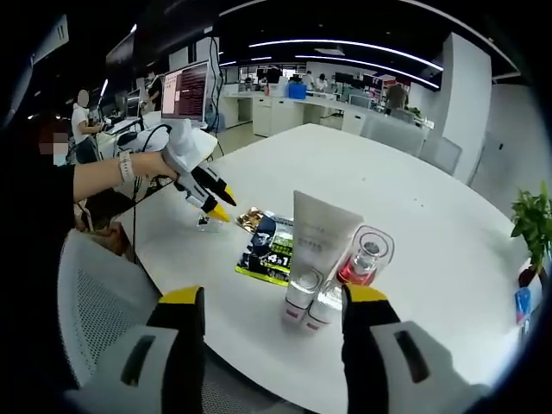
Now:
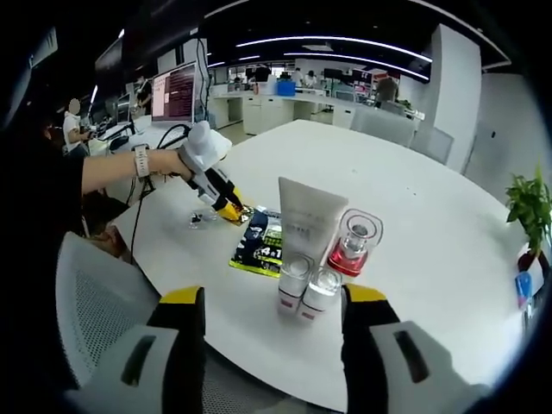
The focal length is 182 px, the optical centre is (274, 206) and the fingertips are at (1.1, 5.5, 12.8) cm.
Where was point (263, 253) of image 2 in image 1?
[269, 260]
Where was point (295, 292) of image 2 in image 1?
[302, 304]
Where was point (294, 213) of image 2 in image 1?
[307, 227]
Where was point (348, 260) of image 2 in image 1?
[358, 275]
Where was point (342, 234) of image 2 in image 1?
[354, 250]
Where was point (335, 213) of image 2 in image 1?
[349, 230]
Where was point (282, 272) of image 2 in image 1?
[290, 284]
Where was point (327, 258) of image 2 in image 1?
[336, 272]
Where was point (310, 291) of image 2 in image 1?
[317, 304]
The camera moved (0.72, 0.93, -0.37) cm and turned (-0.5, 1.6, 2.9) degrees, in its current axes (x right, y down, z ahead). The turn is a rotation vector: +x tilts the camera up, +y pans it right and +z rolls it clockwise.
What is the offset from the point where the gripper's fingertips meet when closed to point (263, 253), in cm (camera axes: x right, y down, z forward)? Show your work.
Match in image 1: (269, 260)
Lens distortion: small
With the camera's turn undone = (269, 260) rotated by (0.5, -1.6, -2.9) degrees = (267, 259)
Disparity in y = 259 - 253 = 6 px, too small to triangulate
Depth ≈ 30.9 cm
Right of the camera ≈ -1.9 cm
Down from the camera ≈ 8.2 cm
From the fingertips = (right, down, depth) - fingertips = (-1.9, 8.2, 30.9) - (1.1, 5.5, 12.8) = (-3.0, 2.7, 18.1) cm
Between the fingers? no
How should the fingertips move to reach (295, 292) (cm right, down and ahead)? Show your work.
Match in image 1: (302, 304)
Lens distortion: too large to triangulate
Depth ≈ 16.8 cm
Right of the camera ≈ 2.1 cm
Down from the camera ≈ 8.7 cm
From the fingertips = (right, down, depth) - fingertips = (2.1, 8.7, 16.8) - (1.1, 5.5, 12.8) = (1.0, 3.2, 4.0) cm
Between the fingers? no
